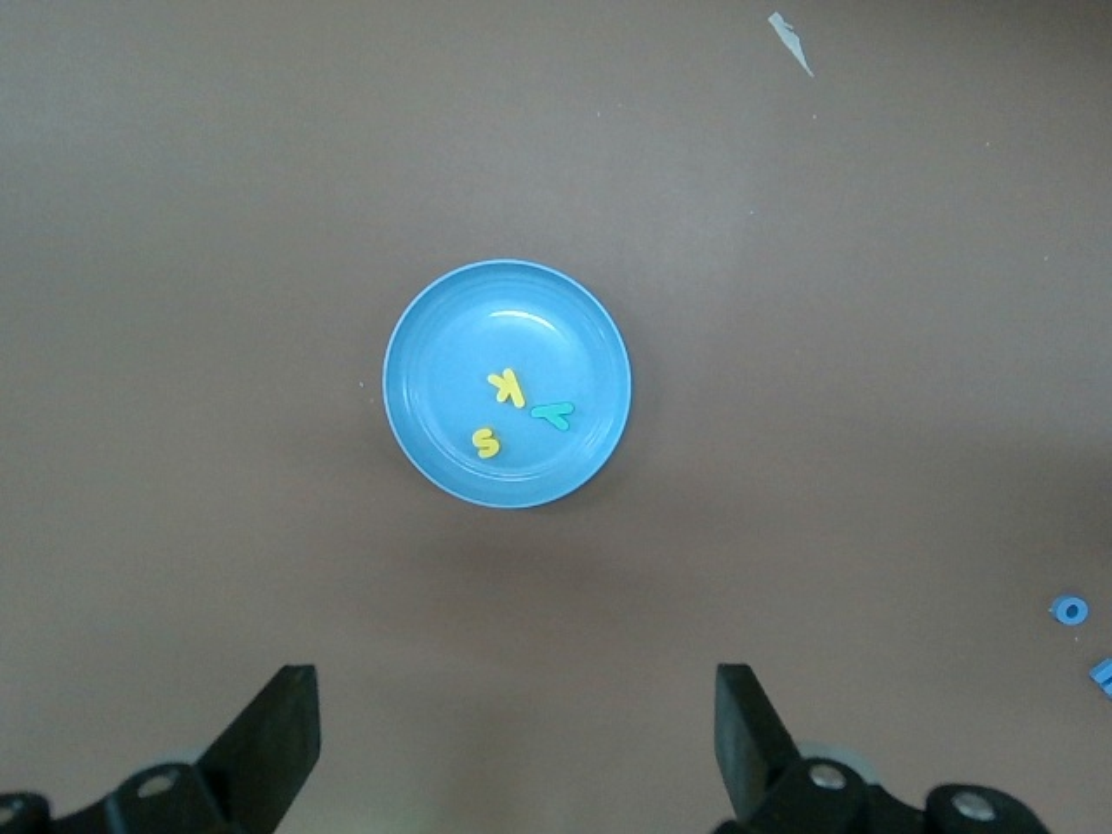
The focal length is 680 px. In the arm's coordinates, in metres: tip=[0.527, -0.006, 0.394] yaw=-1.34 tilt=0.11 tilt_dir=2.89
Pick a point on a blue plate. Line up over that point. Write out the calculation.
Blue plate: at (508, 384)
Going straight down, the gripper lands at: (574, 409)
Error right in the picture ~ -0.053 m
Error up in the picture ~ 0.022 m
Picture right, in the arm's axes = (cos(yaw), sin(yaw)) = (cos(-1.34), sin(-1.34)) = (0.229, -0.973)
Picture up, in the arm's axes = (-sin(yaw), cos(yaw)) = (0.973, 0.229)
Move = error right * picture right + error up * picture up = -0.053 * (0.229, -0.973) + 0.022 * (0.973, 0.229) = (0.009, 0.057) m
Target = tip + move = (0.527, -0.006) + (0.009, 0.057) = (0.536, 0.051) m
Distance to move = sqrt(0.009**2 + 0.057**2) = 0.058 m
Lined up before the move (within 0.02 m)? 0.058 >= 0.02, so no
